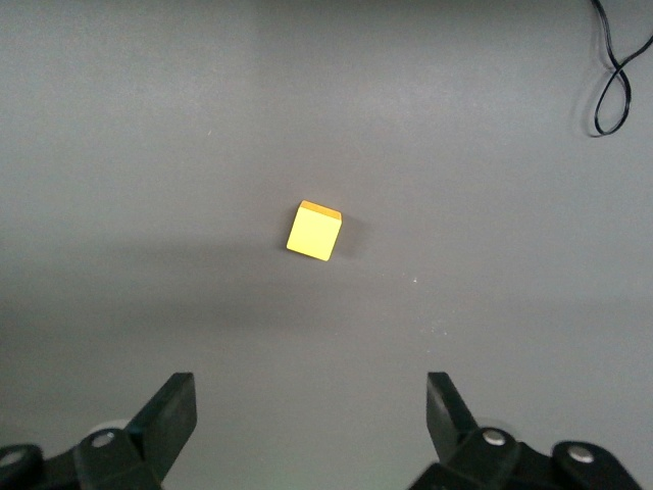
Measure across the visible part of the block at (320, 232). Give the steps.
Physical size ≈ 5.4 cm
Endpoints: (292, 223), (337, 238)
Apparent size = √((337 − 292)² + (238 − 223)²) = 47 px
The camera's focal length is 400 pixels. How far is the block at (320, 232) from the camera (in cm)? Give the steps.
Distance = focal length × physical size / apparent size = 400 × 5.4 / 47 = 46.0 cm
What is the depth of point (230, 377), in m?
0.549
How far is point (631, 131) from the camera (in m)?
0.464
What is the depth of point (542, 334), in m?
0.533
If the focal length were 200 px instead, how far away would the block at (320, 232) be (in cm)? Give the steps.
Distance = focal length × physical size / apparent size = 200 × 5.4 / 47 = 23.0 cm
